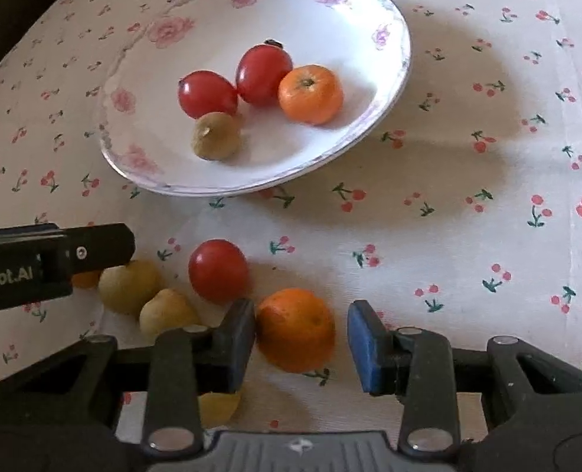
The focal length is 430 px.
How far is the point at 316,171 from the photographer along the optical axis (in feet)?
0.74

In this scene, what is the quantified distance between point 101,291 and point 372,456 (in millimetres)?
180

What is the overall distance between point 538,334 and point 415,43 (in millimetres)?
190

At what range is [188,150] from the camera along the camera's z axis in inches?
9.52

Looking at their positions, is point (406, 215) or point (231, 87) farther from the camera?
point (231, 87)

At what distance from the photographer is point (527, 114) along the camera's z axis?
21.4 centimetres

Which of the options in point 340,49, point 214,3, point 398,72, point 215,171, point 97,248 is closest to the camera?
point 97,248

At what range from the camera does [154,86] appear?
0.871 ft

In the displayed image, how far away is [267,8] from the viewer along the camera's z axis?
0.28 metres

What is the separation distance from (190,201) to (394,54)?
5.39 inches

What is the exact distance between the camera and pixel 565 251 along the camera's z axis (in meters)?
0.18

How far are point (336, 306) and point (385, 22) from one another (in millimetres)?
162

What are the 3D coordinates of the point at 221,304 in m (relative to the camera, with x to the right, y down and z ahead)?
(-0.032, 0.032, 0.203)

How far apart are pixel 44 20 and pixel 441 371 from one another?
0.49 metres

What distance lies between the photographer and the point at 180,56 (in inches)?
10.87

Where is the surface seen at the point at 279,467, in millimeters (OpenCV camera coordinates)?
(-2, 32, 54)

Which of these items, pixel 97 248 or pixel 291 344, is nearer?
pixel 291 344

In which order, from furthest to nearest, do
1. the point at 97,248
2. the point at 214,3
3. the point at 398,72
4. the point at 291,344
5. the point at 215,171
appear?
the point at 214,3, the point at 215,171, the point at 398,72, the point at 97,248, the point at 291,344

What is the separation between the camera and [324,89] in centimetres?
21.4

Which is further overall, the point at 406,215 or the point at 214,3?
the point at 214,3

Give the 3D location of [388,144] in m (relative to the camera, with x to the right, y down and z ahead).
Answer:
(0.051, -0.048, 0.224)

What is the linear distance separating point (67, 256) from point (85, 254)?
0.04 m

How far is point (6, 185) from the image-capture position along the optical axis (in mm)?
274
